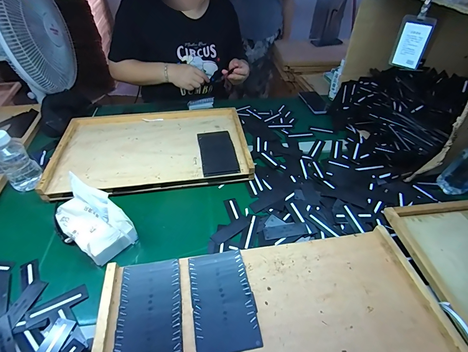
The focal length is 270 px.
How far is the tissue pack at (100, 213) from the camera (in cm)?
52.3
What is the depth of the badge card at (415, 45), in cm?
58.3
